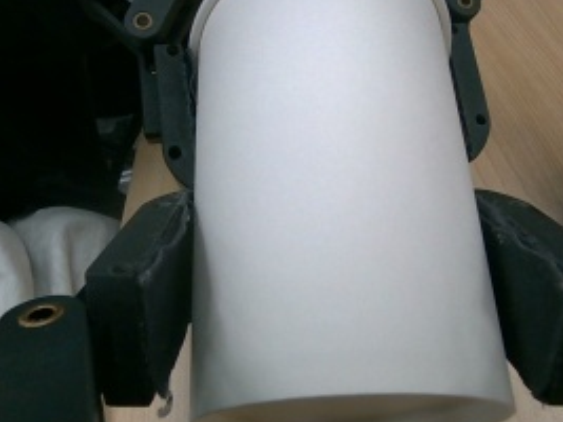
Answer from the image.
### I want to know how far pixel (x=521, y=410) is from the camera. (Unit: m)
Its depth is about 0.186 m.

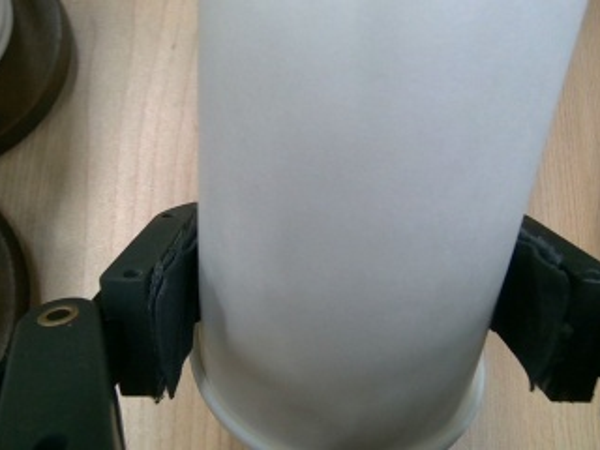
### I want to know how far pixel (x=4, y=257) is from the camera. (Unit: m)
Its depth is about 0.138 m.

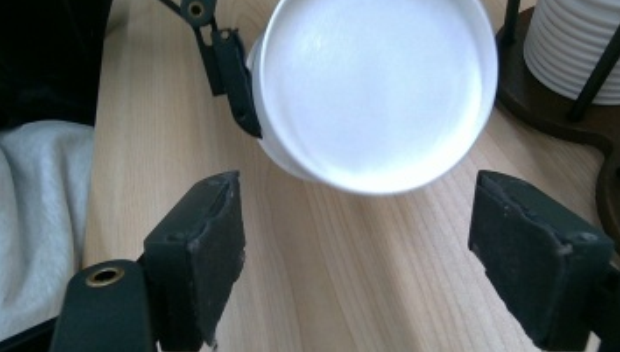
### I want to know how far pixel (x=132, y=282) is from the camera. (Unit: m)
Its depth is about 0.064 m.

